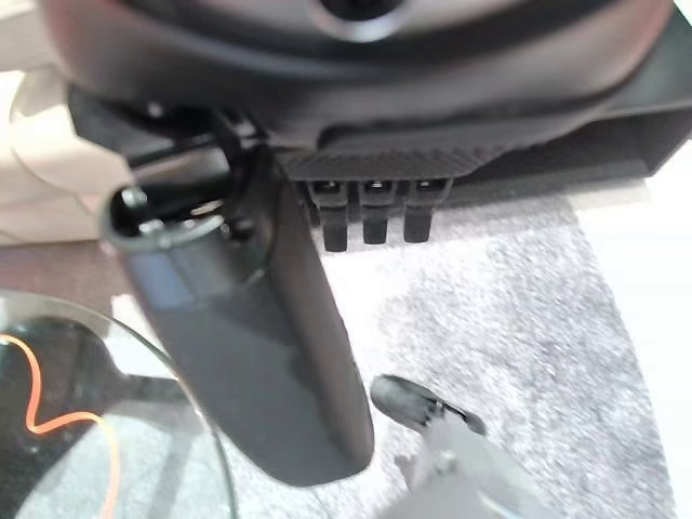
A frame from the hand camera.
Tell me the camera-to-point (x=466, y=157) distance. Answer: 7.3 centimeters.
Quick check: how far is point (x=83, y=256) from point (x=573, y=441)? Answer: 114.1 centimeters.
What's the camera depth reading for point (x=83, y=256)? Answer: 86.7 centimeters.
